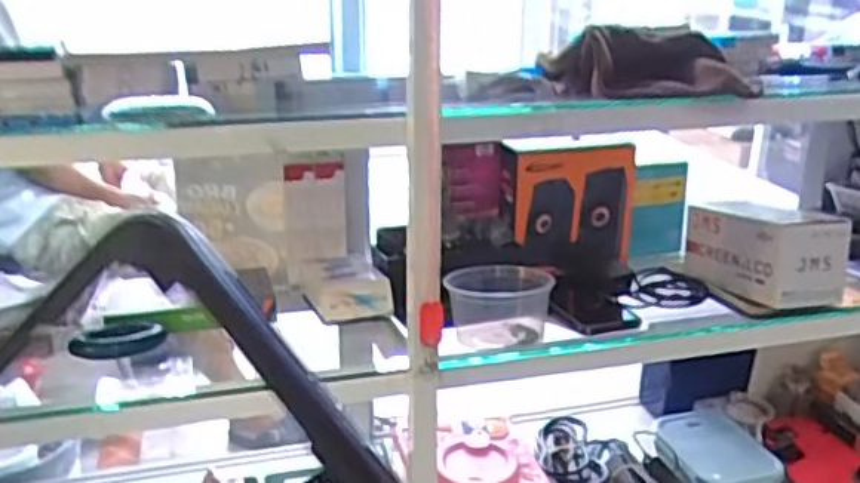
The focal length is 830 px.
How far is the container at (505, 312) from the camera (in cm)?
88.4
